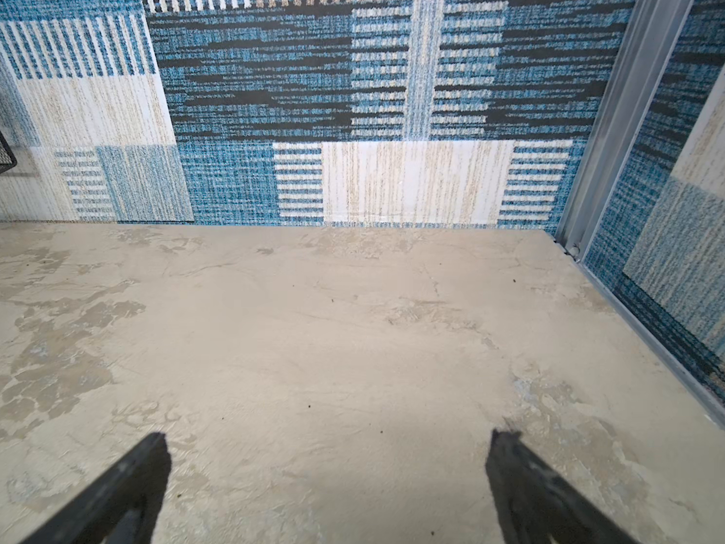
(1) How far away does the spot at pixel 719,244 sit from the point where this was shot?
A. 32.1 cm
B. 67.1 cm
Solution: A
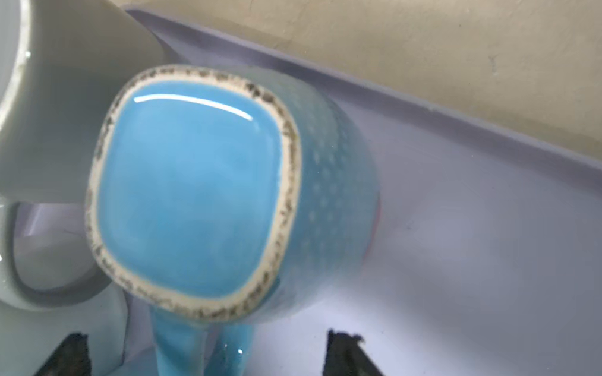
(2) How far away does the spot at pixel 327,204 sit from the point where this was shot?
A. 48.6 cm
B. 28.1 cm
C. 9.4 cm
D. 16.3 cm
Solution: C
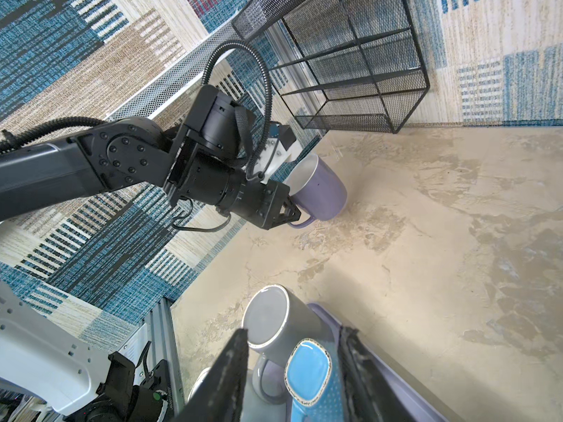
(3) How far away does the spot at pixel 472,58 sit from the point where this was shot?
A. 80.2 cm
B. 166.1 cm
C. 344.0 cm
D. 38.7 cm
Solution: D
